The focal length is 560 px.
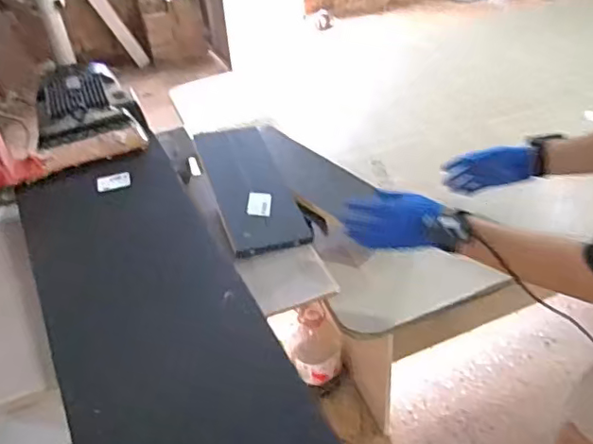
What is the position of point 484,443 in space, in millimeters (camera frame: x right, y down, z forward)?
(612, 721, 1803)

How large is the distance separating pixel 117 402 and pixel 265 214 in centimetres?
43.9

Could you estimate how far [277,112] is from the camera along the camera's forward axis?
5.947ft

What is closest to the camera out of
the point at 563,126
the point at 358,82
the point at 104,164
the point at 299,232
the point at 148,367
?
the point at 148,367

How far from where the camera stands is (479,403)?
2023mm

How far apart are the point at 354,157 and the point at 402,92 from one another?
0.63 meters

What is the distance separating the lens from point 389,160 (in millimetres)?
1479

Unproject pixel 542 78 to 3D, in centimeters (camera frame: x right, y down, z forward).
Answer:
(76.2, -44.4, 171.3)

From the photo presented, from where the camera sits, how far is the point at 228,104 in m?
1.90

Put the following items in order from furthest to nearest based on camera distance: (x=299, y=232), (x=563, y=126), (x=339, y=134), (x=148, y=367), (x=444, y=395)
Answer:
(x=444, y=395) > (x=339, y=134) > (x=563, y=126) > (x=299, y=232) > (x=148, y=367)

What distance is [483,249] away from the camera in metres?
0.88

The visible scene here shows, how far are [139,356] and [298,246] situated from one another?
35.4cm

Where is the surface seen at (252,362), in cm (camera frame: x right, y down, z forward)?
(-5.9, 19.1, 76.6)

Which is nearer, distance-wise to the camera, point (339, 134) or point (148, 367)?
point (148, 367)

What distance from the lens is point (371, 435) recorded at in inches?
74.62

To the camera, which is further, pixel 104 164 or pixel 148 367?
pixel 104 164

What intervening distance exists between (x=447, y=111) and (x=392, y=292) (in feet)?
2.88

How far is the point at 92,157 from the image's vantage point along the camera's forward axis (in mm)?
1187

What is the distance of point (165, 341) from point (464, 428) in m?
1.40

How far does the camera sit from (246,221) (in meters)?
1.05

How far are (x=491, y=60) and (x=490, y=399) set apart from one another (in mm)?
1234

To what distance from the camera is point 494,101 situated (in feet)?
5.55

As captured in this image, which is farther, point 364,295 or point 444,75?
point 444,75
